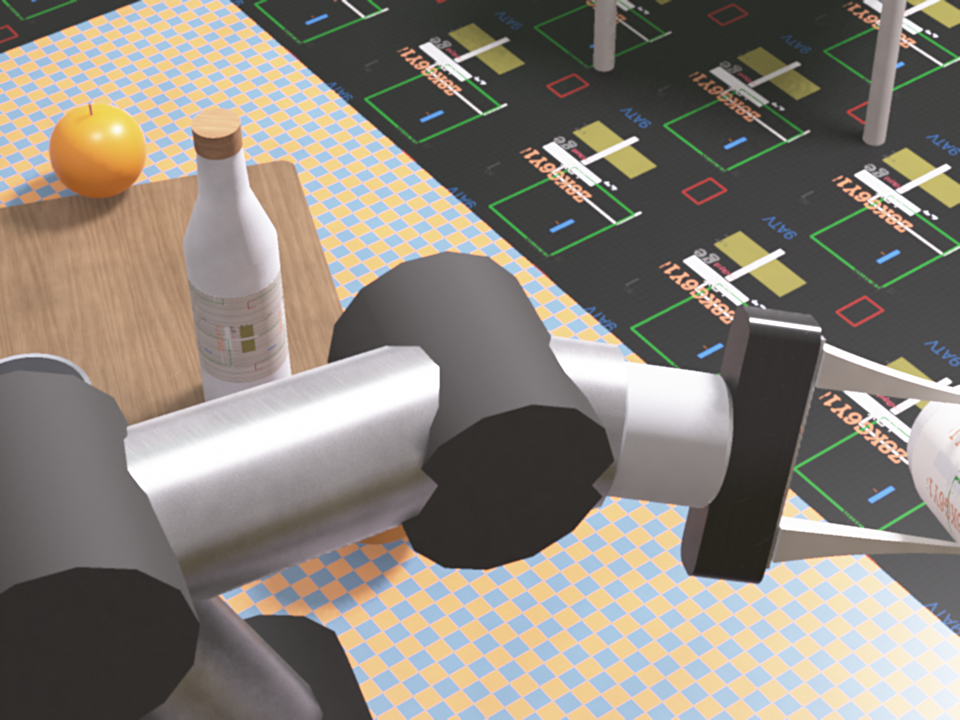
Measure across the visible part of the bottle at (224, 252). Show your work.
Actual size ≈ 5.8 cm
Edge pixels: (185, 258), (277, 246)
Apparent size = √((277 - 185)² + (258 - 246)²) = 93 px
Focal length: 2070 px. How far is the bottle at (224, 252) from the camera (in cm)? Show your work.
Distance = focal length × actual size / apparent size = 2070 × 5.8 / 93 = 129.1 cm
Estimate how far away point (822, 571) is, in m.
1.30
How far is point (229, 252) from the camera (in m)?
1.30
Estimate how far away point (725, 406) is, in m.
1.01
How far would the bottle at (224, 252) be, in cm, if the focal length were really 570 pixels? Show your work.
Distance = focal length × actual size / apparent size = 570 × 5.8 / 93 = 35.5 cm
